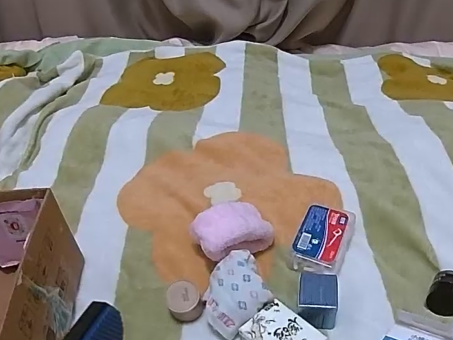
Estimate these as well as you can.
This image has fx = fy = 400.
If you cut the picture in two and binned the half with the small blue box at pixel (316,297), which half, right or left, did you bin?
right
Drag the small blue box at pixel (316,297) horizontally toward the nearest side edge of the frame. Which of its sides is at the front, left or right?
right
